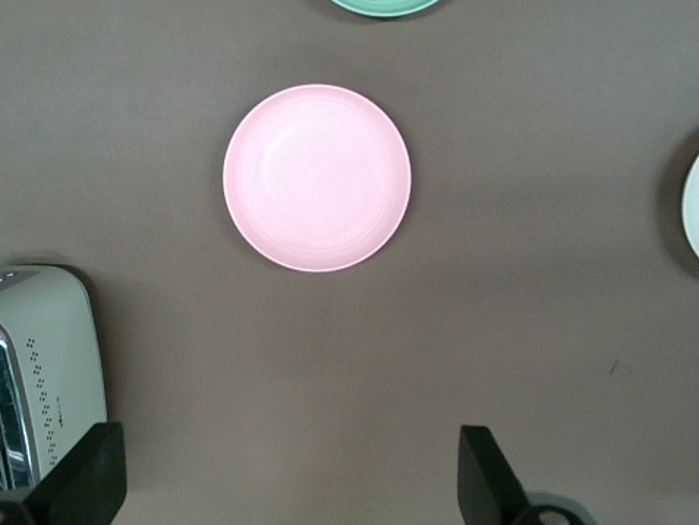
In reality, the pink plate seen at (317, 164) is 7.8 inches wide.
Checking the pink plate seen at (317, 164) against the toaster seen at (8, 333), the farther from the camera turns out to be the pink plate.
